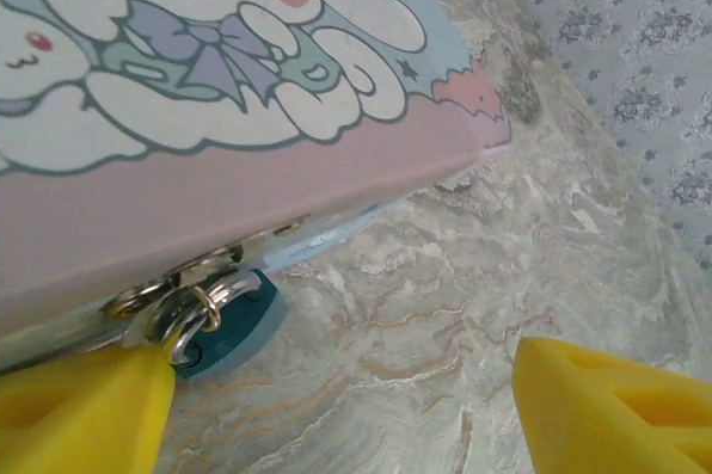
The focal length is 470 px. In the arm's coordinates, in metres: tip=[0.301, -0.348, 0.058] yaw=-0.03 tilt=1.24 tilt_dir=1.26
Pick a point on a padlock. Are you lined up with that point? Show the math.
Padlock: at (232, 321)
Going straight down, the gripper lands at: (241, 407)
Gap right in the image: about -0.020 m
Gap up in the image: about 0.006 m
Image right, in the arm's axes = (cos(yaw), sin(yaw)) = (cos(-0.03), sin(-0.03)) = (1.000, -0.030)
Image up, in the arm's axes = (-sin(yaw), cos(yaw)) = (0.030, 1.000)
Move = gap right * image right + gap up * image up = -0.020 * (1.000, -0.030) + 0.006 * (0.030, 1.000) = (-0.020, 0.007) m
Goal = tip + move = (0.301, -0.348) + (-0.020, 0.007) = (0.281, -0.341) m
Distance to move = sqrt((-0.020)^2 + 0.007^2) = 0.021 m
Lined up (within 0.02 m)? 0.021 >= 0.02, so no
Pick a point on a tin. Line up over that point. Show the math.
Tin: at (246, 188)
Going straight down, the gripper lands at: (241, 407)
Gap right in the image: about -0.039 m
Gap up in the image: about 0.005 m
Image right, in the arm's axes = (cos(yaw), sin(yaw)) = (cos(-0.03), sin(-0.03)) = (1.000, -0.030)
Image up, in the arm's axes = (-sin(yaw), cos(yaw)) = (0.030, 1.000)
Move = gap right * image right + gap up * image up = -0.039 * (1.000, -0.030) + 0.005 * (0.030, 1.000) = (-0.039, 0.006) m
Goal = tip + move = (0.301, -0.348) + (-0.039, 0.006) = (0.262, -0.342) m
Distance to move = sqrt((-0.039)^2 + 0.006^2) = 0.039 m
Lined up before the move (within 0.02 m)? 0.039 >= 0.02, so no
